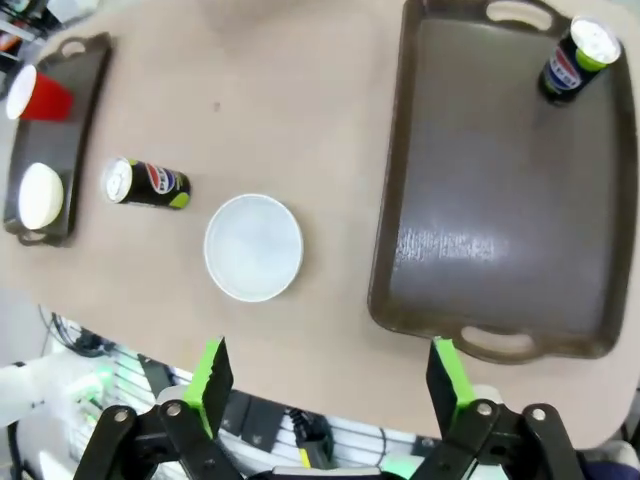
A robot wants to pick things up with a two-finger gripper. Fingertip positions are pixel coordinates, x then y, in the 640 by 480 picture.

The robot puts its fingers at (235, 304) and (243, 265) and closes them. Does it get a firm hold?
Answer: Yes

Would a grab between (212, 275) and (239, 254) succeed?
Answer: Yes

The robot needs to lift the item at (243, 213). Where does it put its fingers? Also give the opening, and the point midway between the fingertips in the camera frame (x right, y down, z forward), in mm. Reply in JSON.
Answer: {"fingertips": [[218, 293], [244, 260]], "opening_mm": 53, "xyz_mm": [-107, 34, 406]}

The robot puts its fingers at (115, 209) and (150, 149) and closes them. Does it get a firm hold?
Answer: Yes

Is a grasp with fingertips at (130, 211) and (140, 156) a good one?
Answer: Yes

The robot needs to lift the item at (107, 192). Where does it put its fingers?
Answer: [[128, 213], [141, 153]]

